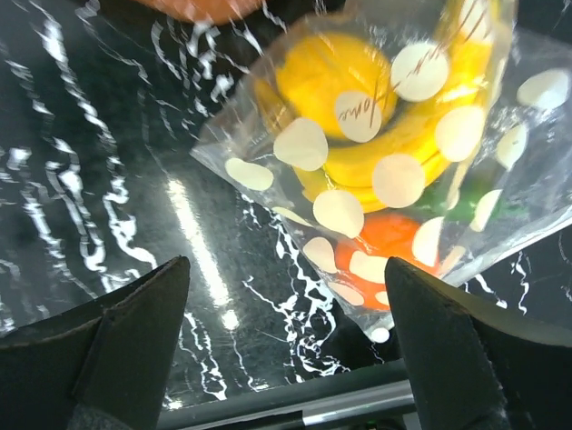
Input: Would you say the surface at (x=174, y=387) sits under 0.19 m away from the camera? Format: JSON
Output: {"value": false}
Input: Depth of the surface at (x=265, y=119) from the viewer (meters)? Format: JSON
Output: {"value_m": 0.200}
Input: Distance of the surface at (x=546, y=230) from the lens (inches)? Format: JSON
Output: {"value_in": 9.1}
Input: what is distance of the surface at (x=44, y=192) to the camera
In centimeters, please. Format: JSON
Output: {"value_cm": 31.6}
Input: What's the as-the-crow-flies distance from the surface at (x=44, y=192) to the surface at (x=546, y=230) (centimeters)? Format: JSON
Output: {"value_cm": 39.7}
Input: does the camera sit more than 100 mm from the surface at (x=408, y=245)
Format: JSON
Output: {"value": true}
